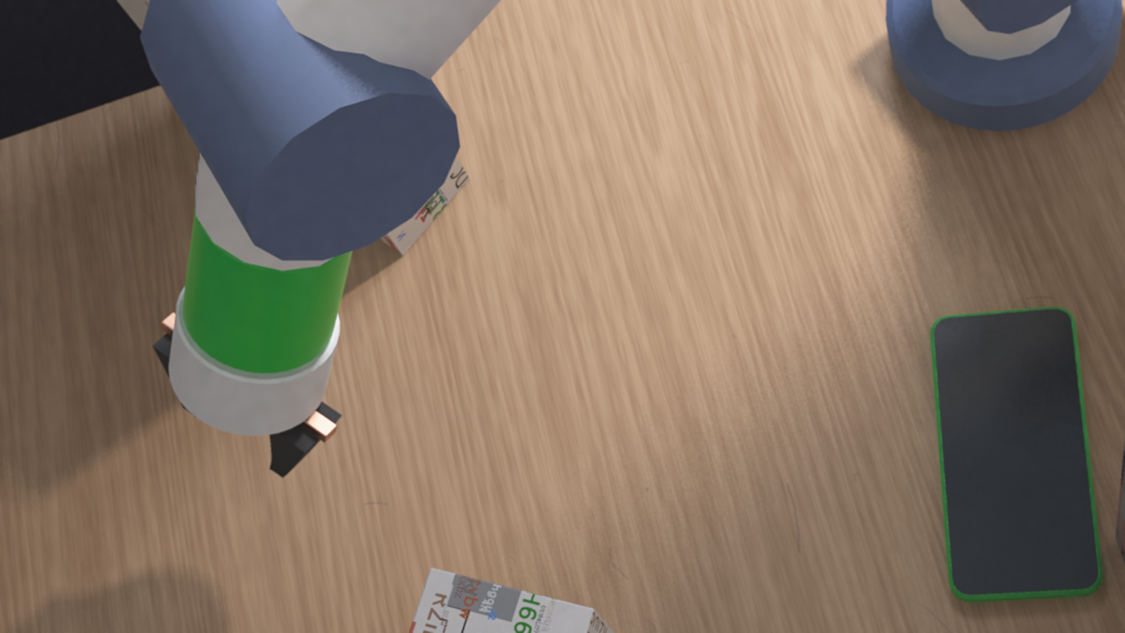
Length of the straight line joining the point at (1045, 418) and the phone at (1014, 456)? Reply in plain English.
I'd say 2.5 cm.
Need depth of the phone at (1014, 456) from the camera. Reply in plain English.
Roughly 94.9 cm.
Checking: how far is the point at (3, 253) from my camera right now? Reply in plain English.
Somewhere near 115.2 cm.
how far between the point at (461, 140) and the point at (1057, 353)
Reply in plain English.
My estimate is 36.1 cm.
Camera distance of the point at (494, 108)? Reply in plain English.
The camera is 111.1 cm from the point at (494, 108).
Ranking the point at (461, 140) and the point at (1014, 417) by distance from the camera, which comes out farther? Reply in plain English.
The point at (461, 140), I'd say.
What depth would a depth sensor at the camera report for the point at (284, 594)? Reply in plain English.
I'd estimate 102.0 cm.
